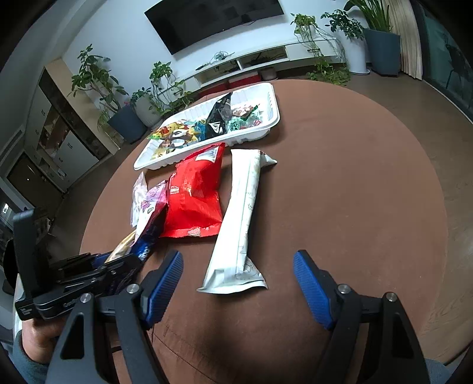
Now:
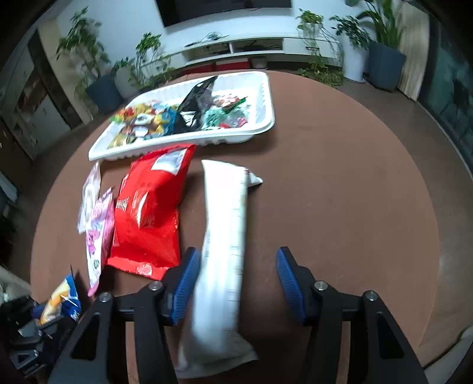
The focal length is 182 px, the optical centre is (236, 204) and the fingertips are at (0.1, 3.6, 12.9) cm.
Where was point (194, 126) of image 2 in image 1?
[221, 132]
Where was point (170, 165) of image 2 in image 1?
[209, 156]
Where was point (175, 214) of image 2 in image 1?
[215, 193]
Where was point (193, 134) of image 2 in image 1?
[222, 136]
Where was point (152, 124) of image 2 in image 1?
[188, 135]
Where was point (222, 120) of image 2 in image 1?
[242, 125]
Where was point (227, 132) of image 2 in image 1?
[246, 130]
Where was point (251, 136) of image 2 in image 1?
[266, 132]
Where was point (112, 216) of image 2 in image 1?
[165, 198]
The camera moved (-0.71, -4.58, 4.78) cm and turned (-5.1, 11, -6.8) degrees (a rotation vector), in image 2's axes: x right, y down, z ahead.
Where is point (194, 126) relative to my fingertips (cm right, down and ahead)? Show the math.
Same point in image 1: (221, 132)
Lens distortion: small
Corrected for the turn = (221, 132) rotated by (5.1, -11, 6.8) degrees = (194, 106)
Shift in y = 106 - 126 = -20 px
Pixels from centre = 106 - 204 = -98 px
Depth = (focal length * move down - pixels from centre * move ahead) / shift = (182 * (-4.58) - (-98) * 4.78) / (-20) = (-833.56 - (-468.44)) / (-20) = -365.12 / (-20) = 18.3 cm
Right of the camera ≈ -4.7 cm
Down from the camera ≈ -8.6 cm
From the fingertips = (right, down, depth) - fingertips = (-4.7, -8.6, 18.3) - (0.1, 3.6, 12.9) = (-4.8, -12.2, 5.4) cm
Between the fingers? no
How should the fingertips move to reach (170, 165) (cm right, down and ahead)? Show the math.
Same point in image 1: (209, 156)
Lens distortion: small
Corrected for the turn = (209, 156) rotated by (5.1, -11, 6.8) degrees = (178, 130)
Shift in y = 130 - 165 = -35 px
Pixels from centre = 130 - 204 = -74 px
Depth = (focal length * move down - pixels from centre * move ahead) / shift = (182 * (-4.58) - (-74) * 4.78) / (-35) = (-833.56 - (-353.72)) / (-35) = -479.84 / (-35) = 13.7 cm
Right of the camera ≈ -5.3 cm
Down from the camera ≈ -3.2 cm
From the fingertips = (right, down, depth) - fingertips = (-5.3, -3.2, 13.7) - (0.1, 3.6, 12.9) = (-5.4, -6.8, 0.8) cm
Between the fingers? no
